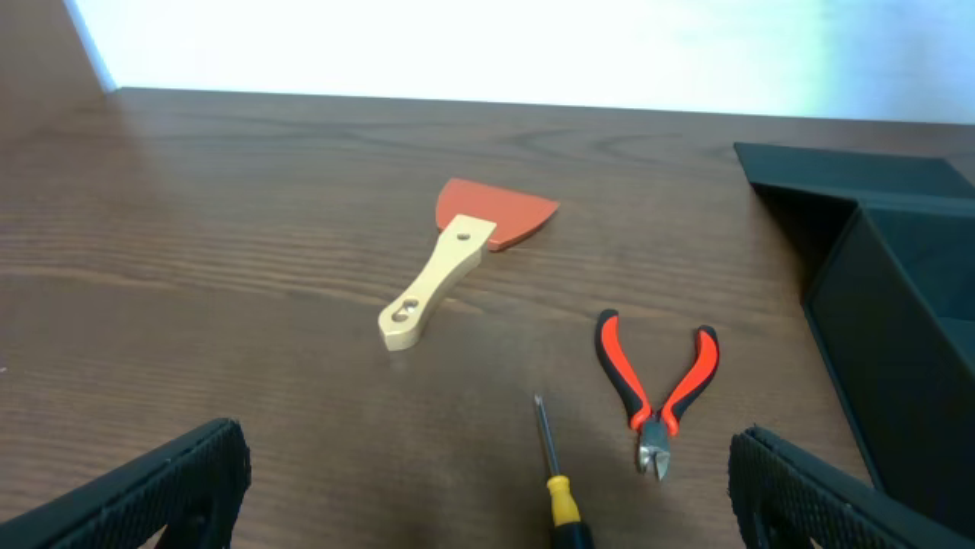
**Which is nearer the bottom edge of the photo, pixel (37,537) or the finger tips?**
pixel (37,537)

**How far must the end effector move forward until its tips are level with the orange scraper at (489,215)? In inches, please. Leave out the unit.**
11.7

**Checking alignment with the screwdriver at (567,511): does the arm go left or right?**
right

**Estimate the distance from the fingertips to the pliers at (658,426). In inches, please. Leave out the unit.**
7.3

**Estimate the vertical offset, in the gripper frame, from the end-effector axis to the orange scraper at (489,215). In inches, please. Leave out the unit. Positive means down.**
+2.2

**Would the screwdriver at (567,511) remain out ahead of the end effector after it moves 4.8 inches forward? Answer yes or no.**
no

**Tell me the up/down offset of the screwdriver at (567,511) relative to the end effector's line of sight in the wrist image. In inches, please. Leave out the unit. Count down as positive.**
+4.6

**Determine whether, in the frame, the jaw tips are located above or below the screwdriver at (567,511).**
above

